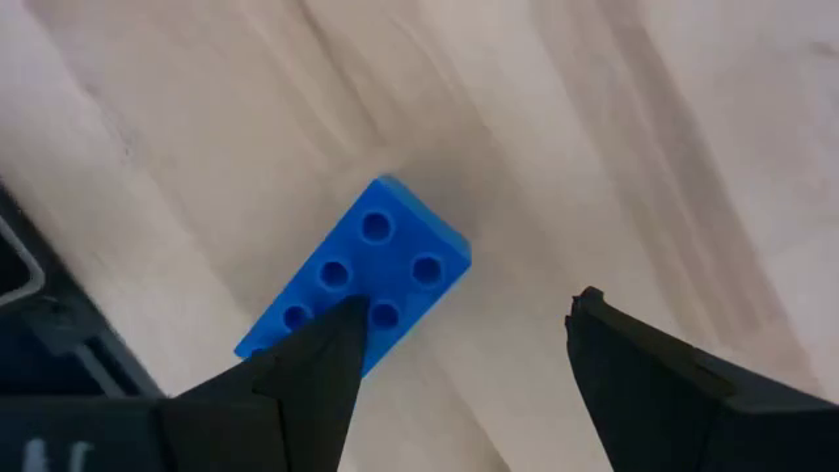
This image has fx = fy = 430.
Operator question: how far should I jog the arm left/right and up/down to center on the blue block located at column 391, row 256? A rough figure will do.
The offset is 2 cm left and 2 cm up.
What's the range from the camera to the blue block located at column 391, row 256? A rough figure will do.
I'd say 10 cm.
